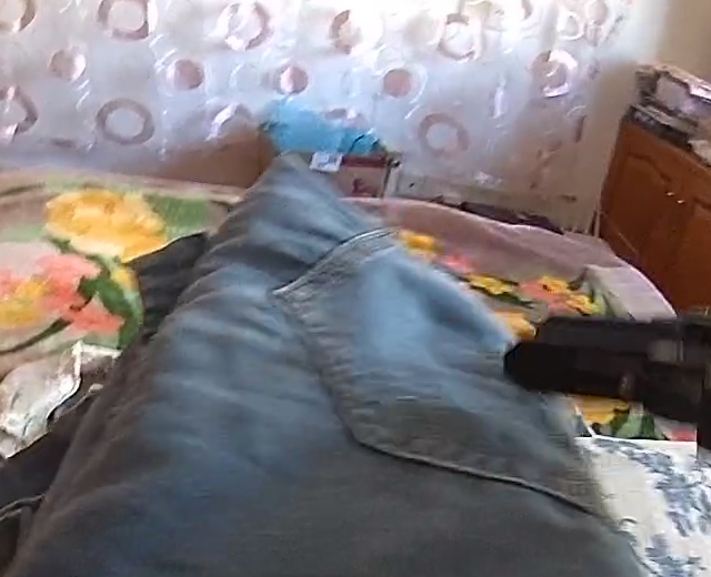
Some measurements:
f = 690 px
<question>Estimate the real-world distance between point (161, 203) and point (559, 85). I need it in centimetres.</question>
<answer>Approx. 141.2 centimetres.</answer>
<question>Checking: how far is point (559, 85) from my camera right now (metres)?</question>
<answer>Approx. 2.033 metres.</answer>
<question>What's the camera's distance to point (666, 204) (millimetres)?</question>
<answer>Approx. 1985 millimetres.</answer>
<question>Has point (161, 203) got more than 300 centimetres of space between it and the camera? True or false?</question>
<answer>False.</answer>
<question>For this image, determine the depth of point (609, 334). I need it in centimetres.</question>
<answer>Approx. 18.4 centimetres.</answer>
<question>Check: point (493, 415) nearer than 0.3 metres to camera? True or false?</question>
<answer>True.</answer>
